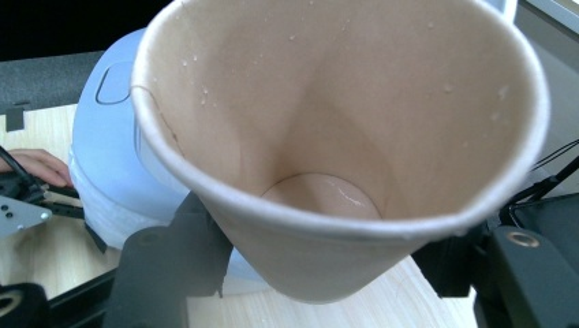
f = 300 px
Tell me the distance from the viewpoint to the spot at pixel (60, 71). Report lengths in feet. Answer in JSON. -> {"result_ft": 4.2}
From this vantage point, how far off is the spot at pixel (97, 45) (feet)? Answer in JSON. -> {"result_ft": 4.3}
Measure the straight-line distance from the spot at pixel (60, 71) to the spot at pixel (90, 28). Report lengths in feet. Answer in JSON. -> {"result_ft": 0.8}
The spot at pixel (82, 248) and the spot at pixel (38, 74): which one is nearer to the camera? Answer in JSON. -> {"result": "spot at pixel (82, 248)"}
